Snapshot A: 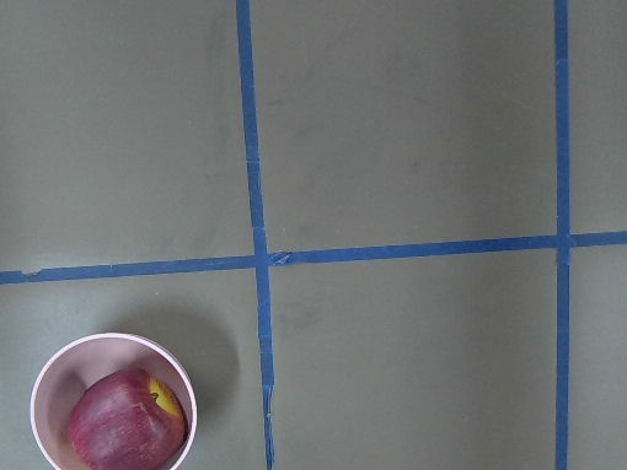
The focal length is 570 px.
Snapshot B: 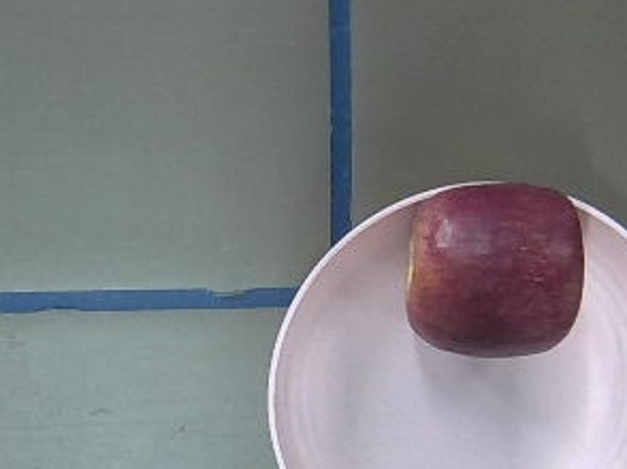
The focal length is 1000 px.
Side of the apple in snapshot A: left.
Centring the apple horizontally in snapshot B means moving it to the left.
